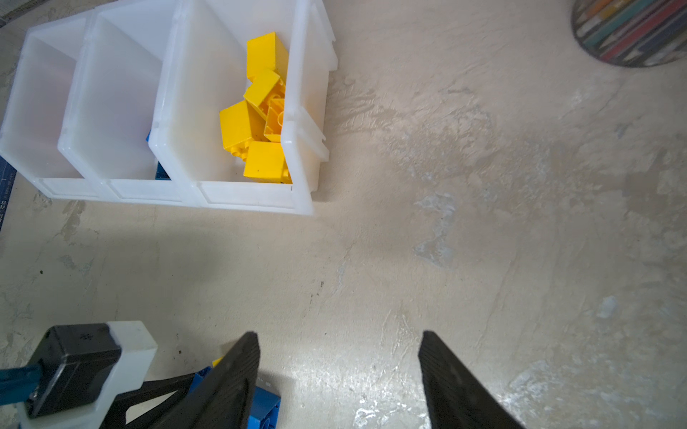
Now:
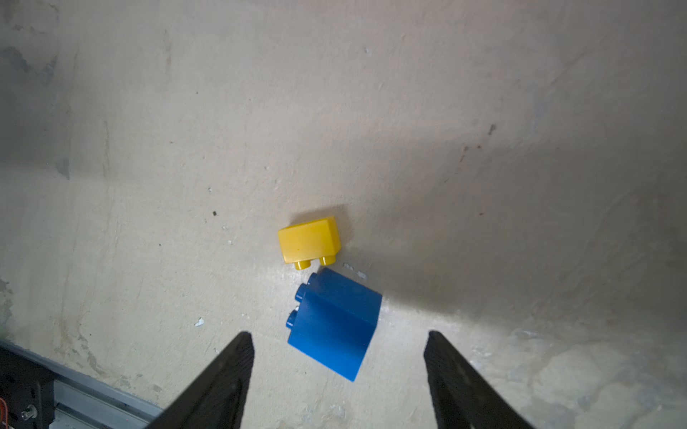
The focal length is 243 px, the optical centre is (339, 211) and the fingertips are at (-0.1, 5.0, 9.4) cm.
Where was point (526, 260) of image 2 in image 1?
[353, 360]
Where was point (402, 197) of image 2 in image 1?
[284, 328]
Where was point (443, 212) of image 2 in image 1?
[306, 335]
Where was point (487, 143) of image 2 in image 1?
[321, 291]
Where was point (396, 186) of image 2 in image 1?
[281, 321]
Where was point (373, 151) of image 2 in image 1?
[267, 302]
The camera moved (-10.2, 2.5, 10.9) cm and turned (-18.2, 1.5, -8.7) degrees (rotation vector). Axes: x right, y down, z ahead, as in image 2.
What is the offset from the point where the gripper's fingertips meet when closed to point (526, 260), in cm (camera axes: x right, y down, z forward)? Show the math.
Same point in image 1: (353, 360)
Lens distortion: small
Corrected for the turn = (353, 360) rotated by (18.2, -1.5, 8.7) degrees = (331, 269)
Disparity in x = 331 − 526 = -195 px
Pixels from centre = 331 − 339 = -8 px
Depth = (focal length × move right − pixels from centre × move ahead) / disparity = (243 × (-10.2) − (-8) × 10.9) / (-195) = (-2478.6 − (-87.2)) / (-195) = -2391.4 / (-195) = 12.3 cm
Right of the camera ≈ 9.5 cm
Down from the camera ≈ 2.3 cm
From the fingertips = (right, down, depth) − fingertips = (9.5, 2.3, 12.3) − (-0.1, 5.0, 9.4) = (9.6, -2.7, 2.9) cm
Between the fingers? no
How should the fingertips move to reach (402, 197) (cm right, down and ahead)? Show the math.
Same point in image 1: (284, 328)
Lens distortion: small
Corrected for the turn = (284, 328) rotated by (18.2, -1.5, 8.7) degrees = (272, 235)
Disparity in x = 272 − 402 = -130 px
Pixels from centre = 272 − 339 = -67 px
Depth = (focal length × move right − pixels from centre × move ahead) / disparity = (243 × (-10.2) − (-67) × 10.9) / (-130) = (-2478.6 − (-730.3)) / (-130) = -1748.3 / (-130) = 13.4 cm
Right of the camera = (x − centre x) × depth / focal length = (402 − 339) × 13.4 / 243 = 3.5 cm
Down from the camera = (y − centre y) × depth / focal length = (197 − 211) × 13.4 / 243 = -0.8 cm
From the fingertips = (right, down, depth) − fingertips = (3.5, -0.8, 13.4) − (-0.1, 5.0, 9.4) = (3.6, -5.8, 4.0) cm
Between the fingers? no
